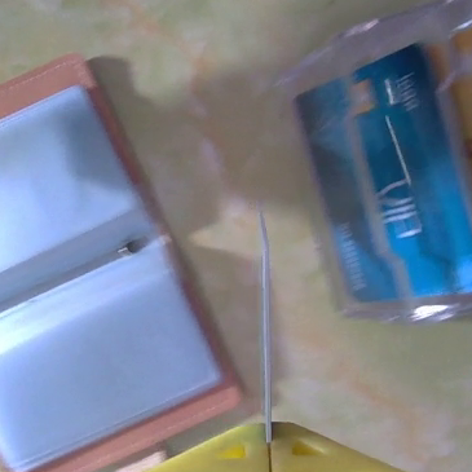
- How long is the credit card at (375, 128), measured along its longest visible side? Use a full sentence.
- The true length of the credit card at (375, 128), not its pixel size, is 8.7 cm.
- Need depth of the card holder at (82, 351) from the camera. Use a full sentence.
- The camera depth at the card holder at (82, 351) is 20.2 cm.
